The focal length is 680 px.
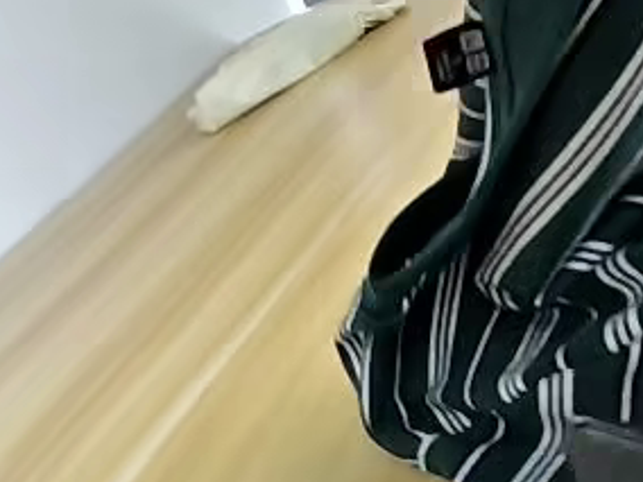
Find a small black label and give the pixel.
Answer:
[456, 53]

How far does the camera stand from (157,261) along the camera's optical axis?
1.702 feet

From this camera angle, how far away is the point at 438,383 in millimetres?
215

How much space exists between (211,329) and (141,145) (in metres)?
0.502

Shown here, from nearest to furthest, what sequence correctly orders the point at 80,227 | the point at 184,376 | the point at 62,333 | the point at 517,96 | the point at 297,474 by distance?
the point at 517,96, the point at 297,474, the point at 184,376, the point at 62,333, the point at 80,227

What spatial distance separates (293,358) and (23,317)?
341 mm

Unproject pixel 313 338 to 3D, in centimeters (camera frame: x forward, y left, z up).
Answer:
(33.2, 0.4, -4.7)

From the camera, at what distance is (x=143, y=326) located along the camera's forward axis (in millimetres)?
436

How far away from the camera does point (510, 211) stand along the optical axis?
181 mm

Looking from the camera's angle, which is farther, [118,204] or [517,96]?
[118,204]

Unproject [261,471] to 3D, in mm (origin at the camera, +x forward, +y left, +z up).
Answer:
(268, 24, -94)

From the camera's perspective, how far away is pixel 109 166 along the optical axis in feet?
2.664

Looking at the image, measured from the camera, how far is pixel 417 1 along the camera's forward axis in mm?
759

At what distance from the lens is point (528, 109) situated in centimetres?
16.4

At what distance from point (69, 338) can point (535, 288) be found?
378 mm

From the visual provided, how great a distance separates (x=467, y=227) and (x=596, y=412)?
0.188 feet

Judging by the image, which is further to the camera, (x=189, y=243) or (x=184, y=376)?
(x=189, y=243)

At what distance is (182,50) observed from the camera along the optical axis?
2.899ft
